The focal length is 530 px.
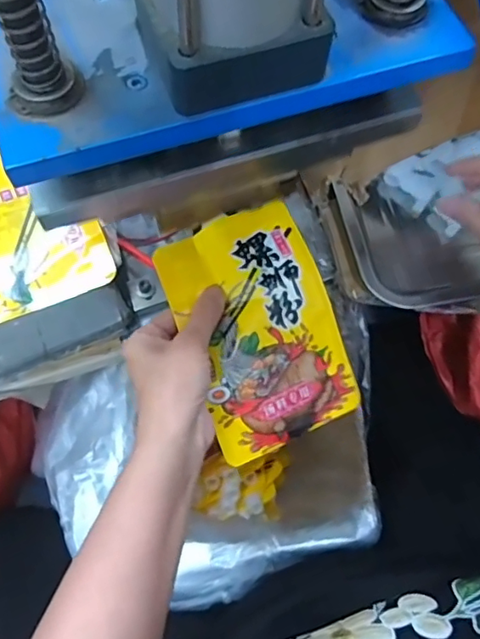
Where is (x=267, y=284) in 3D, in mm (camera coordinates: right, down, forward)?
(20, -26, 394)

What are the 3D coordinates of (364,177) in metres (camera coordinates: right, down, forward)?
(0.110, -0.127, 0.477)

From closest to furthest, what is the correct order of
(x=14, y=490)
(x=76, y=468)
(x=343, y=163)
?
(x=343, y=163) → (x=76, y=468) → (x=14, y=490)

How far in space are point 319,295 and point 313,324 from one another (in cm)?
2.2

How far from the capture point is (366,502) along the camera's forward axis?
518 millimetres

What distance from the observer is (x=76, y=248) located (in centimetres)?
43.0

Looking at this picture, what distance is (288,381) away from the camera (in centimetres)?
39.7

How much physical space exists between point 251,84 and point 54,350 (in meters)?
0.261

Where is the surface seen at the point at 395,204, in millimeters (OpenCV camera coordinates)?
(148, -110, 512)

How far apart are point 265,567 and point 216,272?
10.66 inches

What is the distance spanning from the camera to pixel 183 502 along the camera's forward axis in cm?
33.5

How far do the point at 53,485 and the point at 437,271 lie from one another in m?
0.442

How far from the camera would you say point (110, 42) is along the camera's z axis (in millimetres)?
258

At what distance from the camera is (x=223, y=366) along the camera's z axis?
384 mm

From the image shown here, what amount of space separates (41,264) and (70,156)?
215mm

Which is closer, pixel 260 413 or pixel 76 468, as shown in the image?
pixel 260 413

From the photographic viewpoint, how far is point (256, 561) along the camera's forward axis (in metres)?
0.477

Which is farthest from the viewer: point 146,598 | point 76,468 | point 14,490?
point 14,490

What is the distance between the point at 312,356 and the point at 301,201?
169mm

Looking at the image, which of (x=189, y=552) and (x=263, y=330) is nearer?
(x=263, y=330)

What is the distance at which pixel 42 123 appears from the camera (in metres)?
0.238

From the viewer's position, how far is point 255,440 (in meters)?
0.386

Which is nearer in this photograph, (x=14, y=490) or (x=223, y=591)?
(x=223, y=591)
